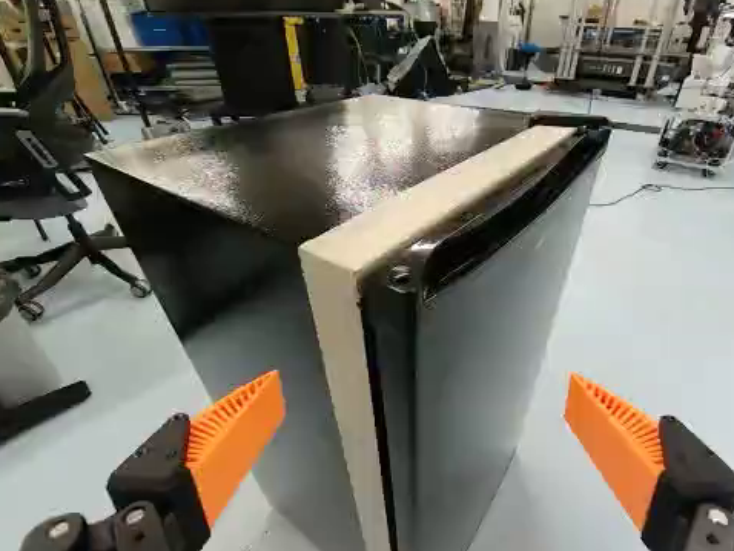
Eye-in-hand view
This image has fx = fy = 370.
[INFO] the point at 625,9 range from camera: 523.8 cm
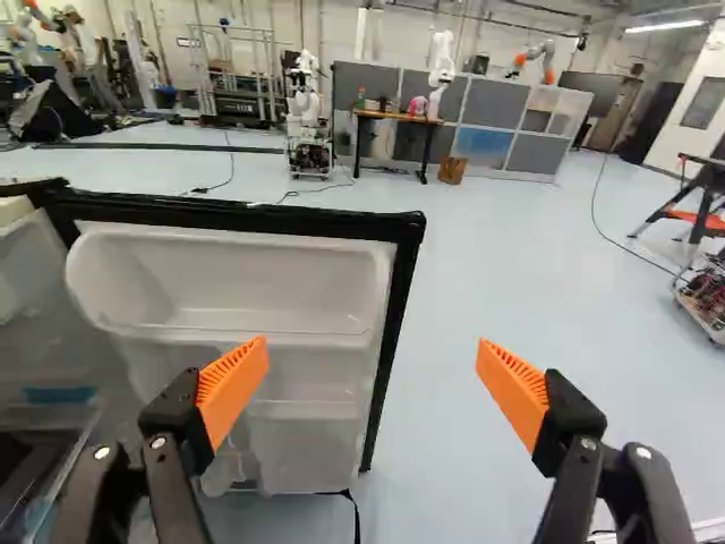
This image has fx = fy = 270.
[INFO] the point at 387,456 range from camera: 83.9 cm
